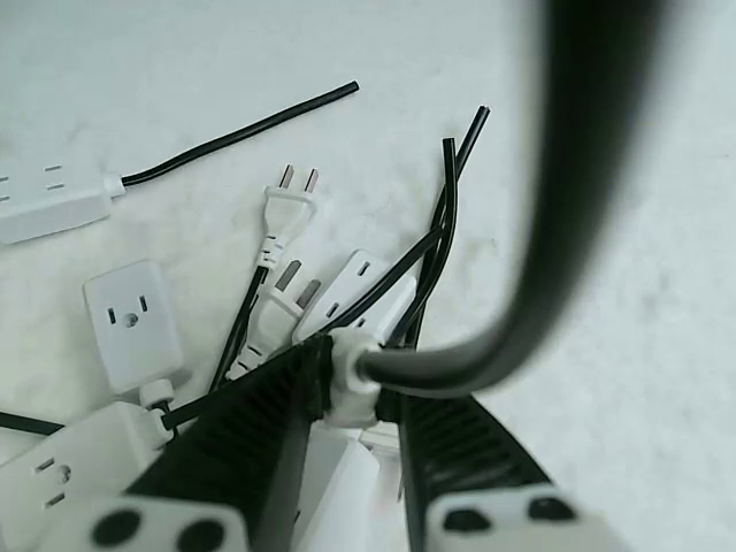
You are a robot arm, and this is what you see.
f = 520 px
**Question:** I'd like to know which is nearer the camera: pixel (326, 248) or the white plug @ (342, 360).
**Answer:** the white plug @ (342, 360)

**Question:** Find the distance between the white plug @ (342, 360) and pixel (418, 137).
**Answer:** 17.4 centimetres

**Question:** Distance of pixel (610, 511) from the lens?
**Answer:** 17.7 centimetres

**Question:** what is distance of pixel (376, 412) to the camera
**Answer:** 12.1 centimetres

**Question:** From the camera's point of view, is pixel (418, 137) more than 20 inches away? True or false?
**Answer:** false

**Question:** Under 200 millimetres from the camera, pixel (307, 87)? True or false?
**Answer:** false

